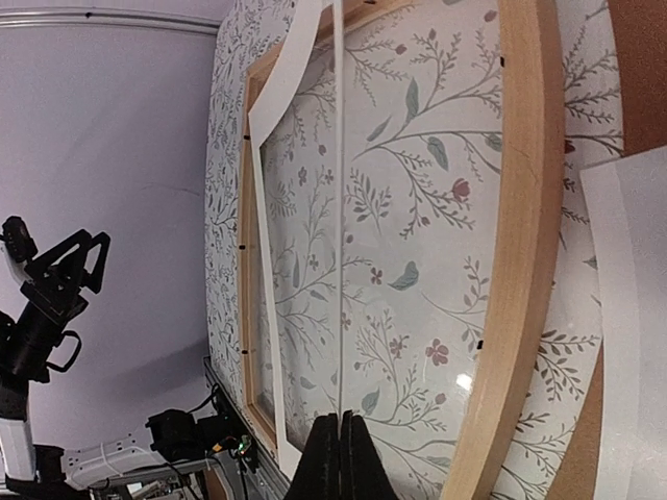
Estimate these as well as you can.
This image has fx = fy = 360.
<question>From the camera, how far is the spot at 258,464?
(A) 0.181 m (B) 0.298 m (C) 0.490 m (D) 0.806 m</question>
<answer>C</answer>
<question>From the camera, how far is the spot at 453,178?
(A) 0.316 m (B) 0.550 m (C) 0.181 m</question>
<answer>C</answer>
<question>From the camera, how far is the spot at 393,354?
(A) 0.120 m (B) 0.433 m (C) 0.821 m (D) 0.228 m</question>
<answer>D</answer>
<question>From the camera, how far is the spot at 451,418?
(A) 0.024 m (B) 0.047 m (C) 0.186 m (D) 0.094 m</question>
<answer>C</answer>
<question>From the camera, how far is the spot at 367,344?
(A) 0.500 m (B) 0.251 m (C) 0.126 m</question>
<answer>B</answer>
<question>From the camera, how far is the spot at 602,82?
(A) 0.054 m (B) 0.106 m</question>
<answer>B</answer>
